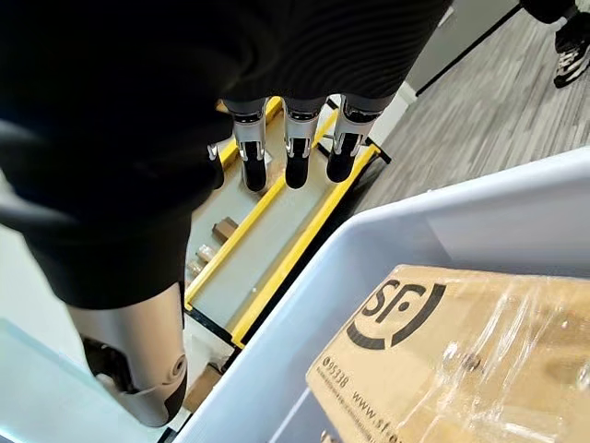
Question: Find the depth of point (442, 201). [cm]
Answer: 17.0 centimeters

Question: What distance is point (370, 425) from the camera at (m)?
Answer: 0.147 meters

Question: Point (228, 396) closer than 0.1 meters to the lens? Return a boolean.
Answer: false

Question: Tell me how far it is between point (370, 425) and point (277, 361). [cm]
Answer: 12.2 centimeters

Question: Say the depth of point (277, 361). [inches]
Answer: 10.2 inches

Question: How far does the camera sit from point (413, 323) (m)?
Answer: 0.172 meters

